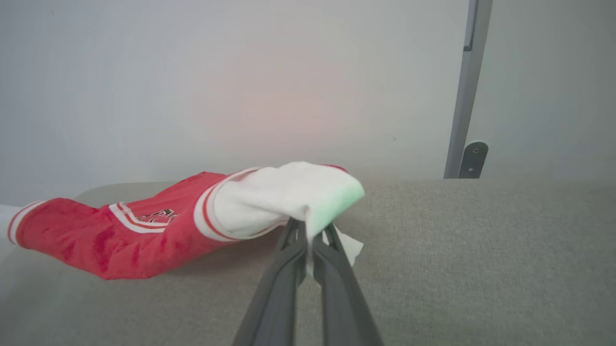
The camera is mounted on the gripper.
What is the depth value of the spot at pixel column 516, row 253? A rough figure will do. 9 inches
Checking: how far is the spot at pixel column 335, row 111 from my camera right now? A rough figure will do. 18 inches
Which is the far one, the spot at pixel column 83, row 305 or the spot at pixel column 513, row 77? the spot at pixel column 513, row 77
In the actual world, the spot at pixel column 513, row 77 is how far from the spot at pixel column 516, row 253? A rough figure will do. 12 inches
